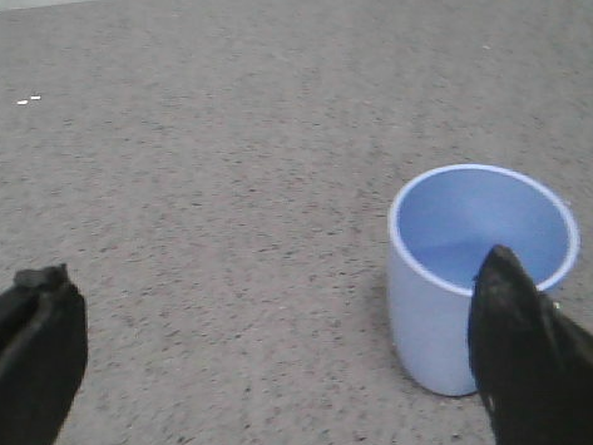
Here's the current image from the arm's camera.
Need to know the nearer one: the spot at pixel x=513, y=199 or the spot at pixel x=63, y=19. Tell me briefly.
The spot at pixel x=513, y=199, it seems.
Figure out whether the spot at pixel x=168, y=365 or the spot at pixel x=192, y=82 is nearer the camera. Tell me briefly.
Going with the spot at pixel x=168, y=365.
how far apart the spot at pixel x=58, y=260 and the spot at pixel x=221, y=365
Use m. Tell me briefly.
Close to 0.139 m.
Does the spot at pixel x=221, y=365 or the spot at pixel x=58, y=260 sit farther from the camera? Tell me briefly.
It's the spot at pixel x=58, y=260.
